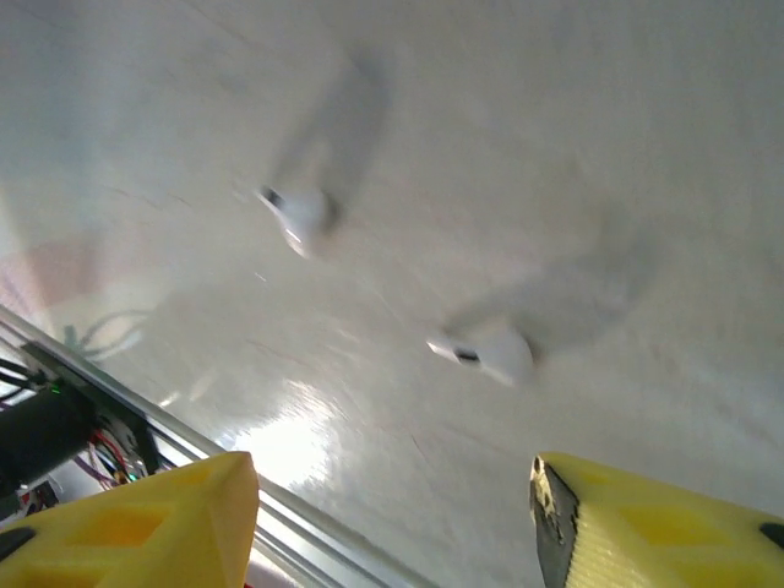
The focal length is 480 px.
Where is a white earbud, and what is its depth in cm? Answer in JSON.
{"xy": [306, 214], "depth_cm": 14.6}
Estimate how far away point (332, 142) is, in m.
0.143
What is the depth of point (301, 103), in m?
0.144
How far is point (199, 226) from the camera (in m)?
0.203
